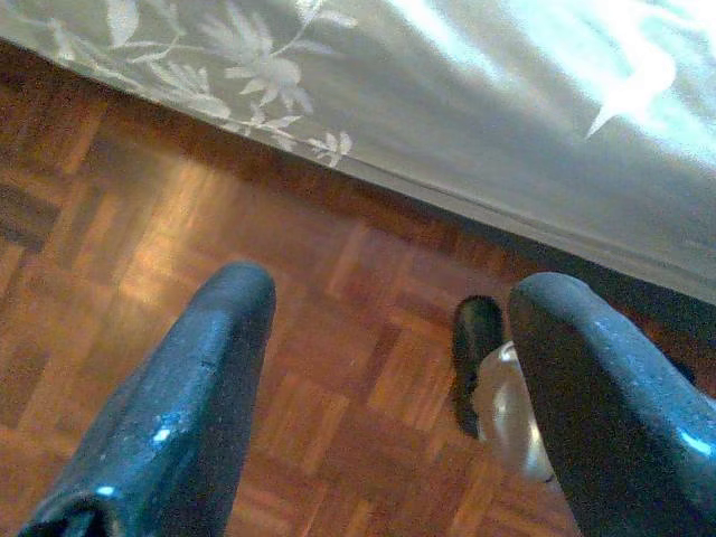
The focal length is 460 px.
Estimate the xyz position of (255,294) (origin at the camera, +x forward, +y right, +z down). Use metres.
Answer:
(0.088, -0.021, 0.005)

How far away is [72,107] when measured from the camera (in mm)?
662

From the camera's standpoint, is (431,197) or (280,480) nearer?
(431,197)

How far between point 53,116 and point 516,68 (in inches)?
27.30

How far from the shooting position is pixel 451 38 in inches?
10.16

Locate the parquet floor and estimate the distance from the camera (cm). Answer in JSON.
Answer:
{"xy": [168, 245], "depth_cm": 66.4}

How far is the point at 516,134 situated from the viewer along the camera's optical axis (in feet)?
0.985

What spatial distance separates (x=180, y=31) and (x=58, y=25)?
0.486ft

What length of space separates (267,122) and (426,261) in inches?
12.24

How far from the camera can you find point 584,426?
7.3cm

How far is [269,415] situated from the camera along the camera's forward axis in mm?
665

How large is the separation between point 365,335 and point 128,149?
0.448 m

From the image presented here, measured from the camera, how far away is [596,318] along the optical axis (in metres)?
0.075

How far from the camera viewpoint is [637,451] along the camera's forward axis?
0.198 ft

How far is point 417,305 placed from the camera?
667 millimetres

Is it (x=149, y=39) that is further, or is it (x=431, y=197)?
(x=431, y=197)

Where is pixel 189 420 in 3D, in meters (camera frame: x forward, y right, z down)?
(0.057, -0.022, 0.019)

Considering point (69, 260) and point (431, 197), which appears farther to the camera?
point (69, 260)
